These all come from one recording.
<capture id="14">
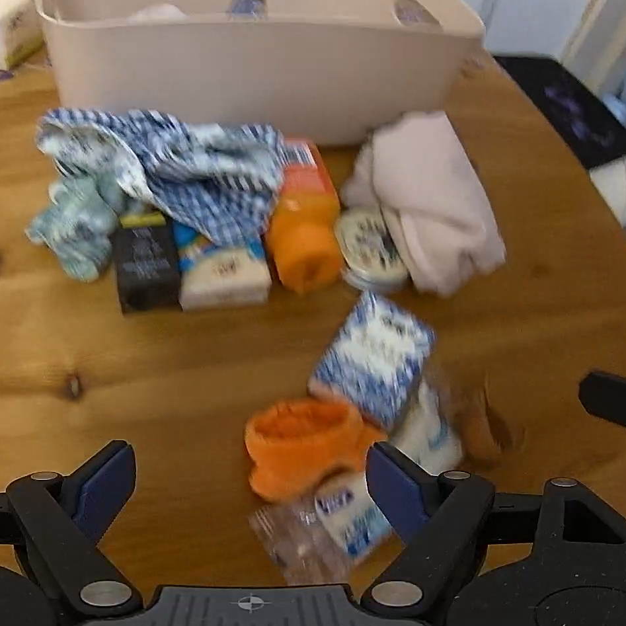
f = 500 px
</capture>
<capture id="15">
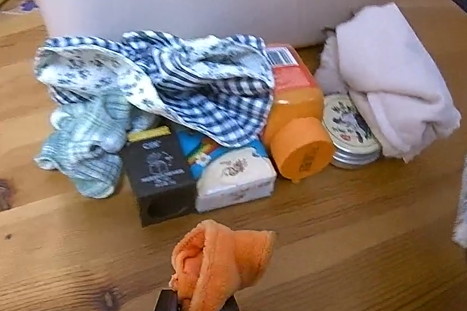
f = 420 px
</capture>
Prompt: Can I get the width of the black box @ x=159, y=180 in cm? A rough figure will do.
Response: 3

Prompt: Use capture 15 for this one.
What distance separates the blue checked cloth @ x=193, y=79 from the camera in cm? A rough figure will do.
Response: 21

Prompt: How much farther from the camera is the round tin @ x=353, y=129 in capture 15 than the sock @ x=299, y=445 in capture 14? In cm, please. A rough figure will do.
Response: 5

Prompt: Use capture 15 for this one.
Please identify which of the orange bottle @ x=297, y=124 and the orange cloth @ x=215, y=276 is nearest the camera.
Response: orange cloth

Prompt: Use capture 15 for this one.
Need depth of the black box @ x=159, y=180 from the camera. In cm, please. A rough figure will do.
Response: 23

